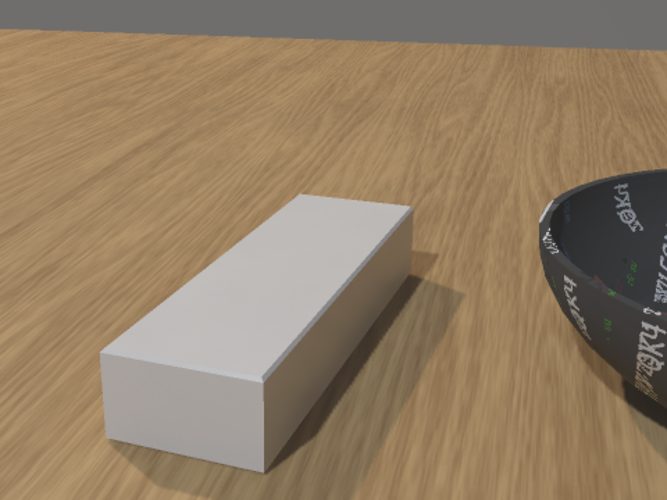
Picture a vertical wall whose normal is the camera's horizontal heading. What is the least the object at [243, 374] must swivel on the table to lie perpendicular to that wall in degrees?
18°
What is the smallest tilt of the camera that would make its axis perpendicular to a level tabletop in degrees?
70°
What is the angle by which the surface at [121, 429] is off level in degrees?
90°
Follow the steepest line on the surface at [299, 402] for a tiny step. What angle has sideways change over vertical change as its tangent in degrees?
0°
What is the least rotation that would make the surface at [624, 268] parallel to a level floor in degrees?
45°
